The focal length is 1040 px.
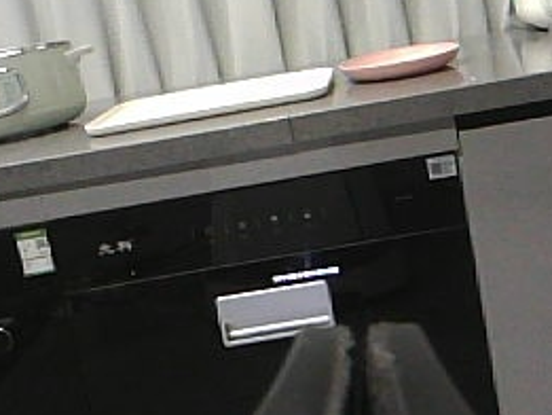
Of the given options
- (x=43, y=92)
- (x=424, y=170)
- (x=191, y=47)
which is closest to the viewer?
(x=424, y=170)

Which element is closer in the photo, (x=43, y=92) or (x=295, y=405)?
(x=295, y=405)

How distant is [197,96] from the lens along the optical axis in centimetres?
173.2

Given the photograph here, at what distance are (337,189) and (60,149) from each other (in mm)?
406

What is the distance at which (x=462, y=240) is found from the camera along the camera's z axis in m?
1.483

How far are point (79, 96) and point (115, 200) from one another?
334 mm

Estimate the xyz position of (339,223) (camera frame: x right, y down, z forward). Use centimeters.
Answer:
(8.9, 2.3, 149.0)

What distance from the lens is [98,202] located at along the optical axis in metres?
1.506

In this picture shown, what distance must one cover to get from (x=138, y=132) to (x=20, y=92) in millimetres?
243

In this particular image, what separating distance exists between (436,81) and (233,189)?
0.331 m

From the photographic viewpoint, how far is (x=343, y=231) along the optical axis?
4.898 feet

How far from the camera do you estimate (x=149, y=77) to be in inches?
82.76

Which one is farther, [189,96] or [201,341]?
[189,96]

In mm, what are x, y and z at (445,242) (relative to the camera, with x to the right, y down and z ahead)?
(240, 50, 1486)

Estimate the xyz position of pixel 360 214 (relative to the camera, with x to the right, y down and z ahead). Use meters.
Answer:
(0.119, 0.011, 1.484)

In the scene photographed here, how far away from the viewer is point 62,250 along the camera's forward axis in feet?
5.022

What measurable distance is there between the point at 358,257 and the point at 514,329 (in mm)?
251

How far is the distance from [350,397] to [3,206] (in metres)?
1.472

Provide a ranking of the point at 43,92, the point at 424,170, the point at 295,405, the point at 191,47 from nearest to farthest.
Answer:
the point at 295,405, the point at 424,170, the point at 43,92, the point at 191,47

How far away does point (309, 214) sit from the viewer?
1.490 meters

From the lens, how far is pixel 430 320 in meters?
1.519

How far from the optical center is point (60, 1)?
206.7cm

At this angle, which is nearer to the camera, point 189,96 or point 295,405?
point 295,405
